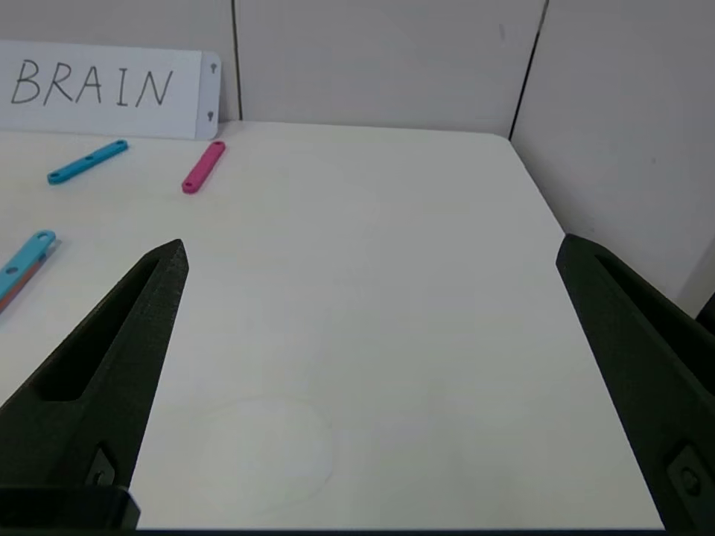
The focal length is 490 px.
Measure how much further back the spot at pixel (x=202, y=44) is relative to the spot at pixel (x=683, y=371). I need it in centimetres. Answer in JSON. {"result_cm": 56.0}
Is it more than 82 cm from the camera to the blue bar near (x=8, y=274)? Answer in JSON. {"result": false}
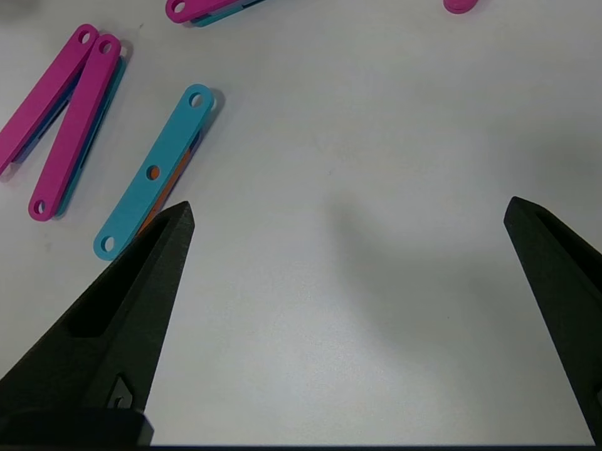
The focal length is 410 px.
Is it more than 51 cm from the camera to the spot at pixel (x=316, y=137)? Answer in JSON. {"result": false}
